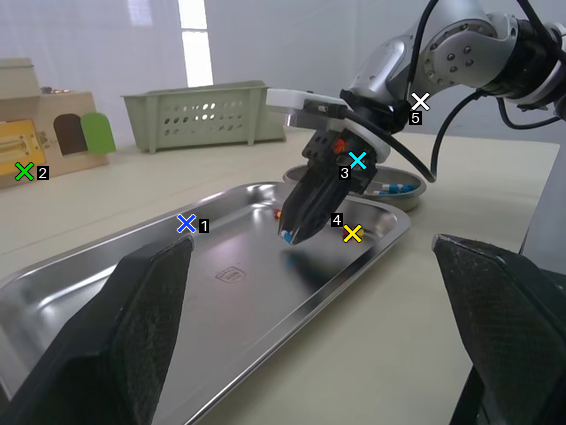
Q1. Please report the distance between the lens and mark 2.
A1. 55.2 cm

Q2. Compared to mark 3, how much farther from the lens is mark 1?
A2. 7.9 cm

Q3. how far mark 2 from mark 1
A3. 38.3 cm

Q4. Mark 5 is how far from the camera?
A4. 30.7 cm

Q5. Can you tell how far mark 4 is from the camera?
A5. 32.6 cm

